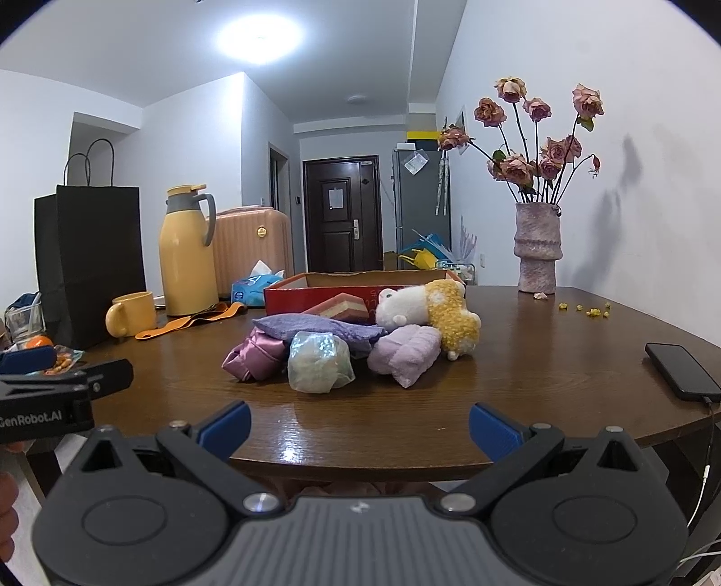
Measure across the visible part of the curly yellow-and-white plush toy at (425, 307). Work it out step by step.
True size: about 13.2 cm
Edges: (386, 289), (479, 332)
Size in the image = sqrt((479 - 386)^2 + (332 - 289)^2) = 102 px
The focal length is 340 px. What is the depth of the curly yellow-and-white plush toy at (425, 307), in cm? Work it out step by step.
Depth = focal length * true size / size in the image = 340 * 13.2 / 102 = 44.0 cm
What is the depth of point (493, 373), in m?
0.351
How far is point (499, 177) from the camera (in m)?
0.812
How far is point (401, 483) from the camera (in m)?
0.213
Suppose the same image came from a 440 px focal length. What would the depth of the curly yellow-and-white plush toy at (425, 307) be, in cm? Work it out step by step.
Depth = focal length * true size / size in the image = 440 * 13.2 / 102 = 56.9 cm
